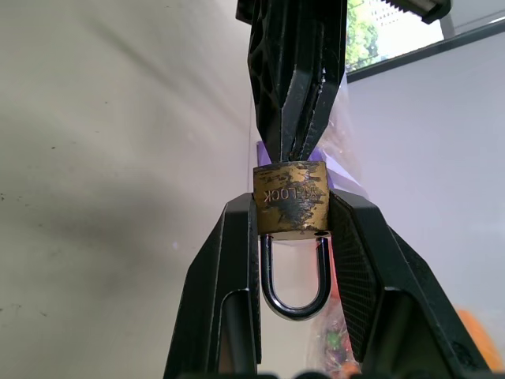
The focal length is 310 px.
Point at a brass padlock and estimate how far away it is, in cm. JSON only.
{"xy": [292, 193], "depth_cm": 9.2}
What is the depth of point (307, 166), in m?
0.095
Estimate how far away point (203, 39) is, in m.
0.321
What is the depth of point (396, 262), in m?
0.064
